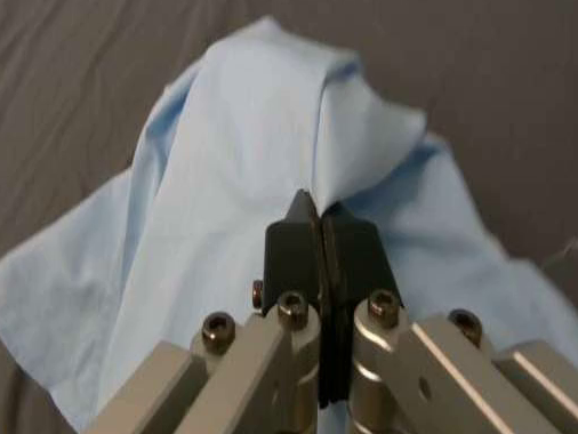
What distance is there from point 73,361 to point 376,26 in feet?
1.01

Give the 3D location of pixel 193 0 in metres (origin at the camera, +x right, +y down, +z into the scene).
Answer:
(-0.100, -0.169, 0.383)

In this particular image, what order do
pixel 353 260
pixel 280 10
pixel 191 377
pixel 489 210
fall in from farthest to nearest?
1. pixel 280 10
2. pixel 489 210
3. pixel 353 260
4. pixel 191 377

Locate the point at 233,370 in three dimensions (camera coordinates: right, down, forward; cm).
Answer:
(-1.1, 2.3, 7.4)

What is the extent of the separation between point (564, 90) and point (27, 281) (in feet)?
1.29

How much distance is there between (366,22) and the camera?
0.32 m

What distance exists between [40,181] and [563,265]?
415 mm

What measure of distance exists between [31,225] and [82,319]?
0.352 feet

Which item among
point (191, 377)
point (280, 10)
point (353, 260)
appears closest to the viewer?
point (191, 377)

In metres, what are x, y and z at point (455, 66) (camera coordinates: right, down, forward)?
(0.125, -0.085, 0.282)

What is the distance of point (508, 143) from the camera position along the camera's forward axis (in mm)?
250

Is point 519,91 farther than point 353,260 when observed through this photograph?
Yes

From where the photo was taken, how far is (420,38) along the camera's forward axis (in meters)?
0.30

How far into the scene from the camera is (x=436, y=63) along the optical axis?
287 millimetres

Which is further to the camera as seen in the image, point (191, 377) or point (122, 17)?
point (122, 17)

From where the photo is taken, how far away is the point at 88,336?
0.27 metres

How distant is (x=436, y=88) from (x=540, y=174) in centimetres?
8.2

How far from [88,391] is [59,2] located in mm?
367

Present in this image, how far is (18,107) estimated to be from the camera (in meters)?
0.39

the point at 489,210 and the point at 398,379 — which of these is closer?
the point at 398,379

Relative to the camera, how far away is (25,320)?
263mm

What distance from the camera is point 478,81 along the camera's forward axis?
273 millimetres

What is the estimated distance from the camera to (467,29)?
0.961ft
